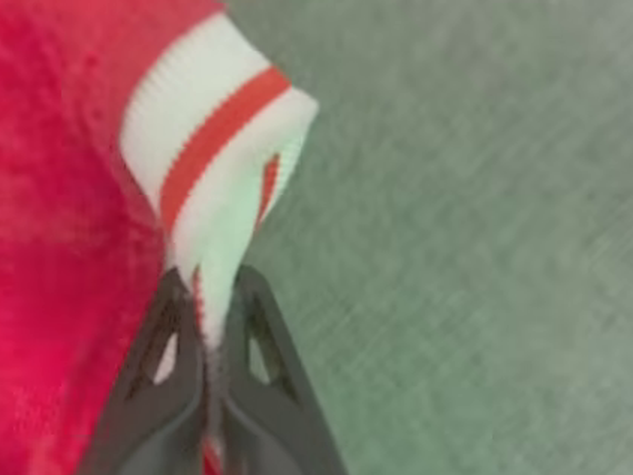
Question: Point [551, 18] — depth (cm)?
Answer: 13.4 centimetres

Question: Point [352, 104] — depth (cm)?
Answer: 12.9 centimetres

Question: Point [440, 369] — depth (cm)?
Answer: 14.2 centimetres

Question: Point [431, 170] — depth (cm)?
Answer: 13.4 centimetres

Question: Point [446, 219] — depth (cm)?
Answer: 13.7 centimetres

Question: Point [413, 224] — depth (cm)?
Answer: 13.5 centimetres

Question: camera to point [133, 150] distance pls
[cm]
Answer: 10.0 centimetres

